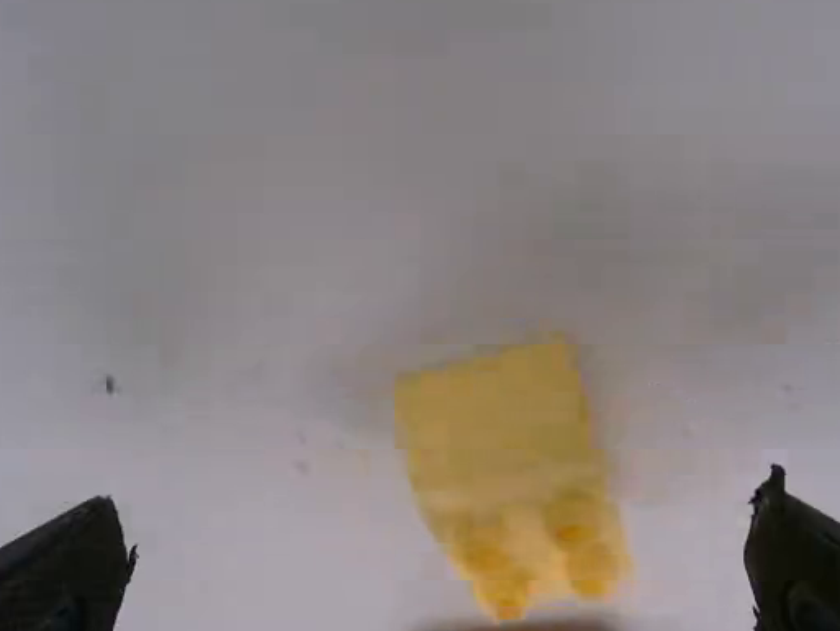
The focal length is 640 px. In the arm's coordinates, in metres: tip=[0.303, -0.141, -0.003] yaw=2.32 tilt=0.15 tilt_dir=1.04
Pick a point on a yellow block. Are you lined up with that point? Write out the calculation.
Yellow block: pixel (511, 466)
Where the gripper would land: (433, 440)
Gap right in the image ≈ 0.014 m
Gap up in the image ≈ -0.002 m
Image right, in the arm's axes = (cos(yaw), sin(yaw)) = (cos(2.32), sin(2.32)) = (-0.681, 0.732)
Image up, in the arm's axes = (-sin(yaw), cos(yaw)) = (-0.732, -0.681)
Move = gap right * image right + gap up * image up = 0.014 * (-0.681, 0.732) + (-0.002) * (-0.732, -0.681) = (-0.008, 0.012) m
Goal = tip + move = (0.303, -0.141) + (-0.008, 0.012) = (0.295, -0.129) m
Distance to move = sqrt((-0.008)^2 + 0.012^2) = 0.014 m
Lined up (within 0.02 m)? 0.014 < 0.02, so yes
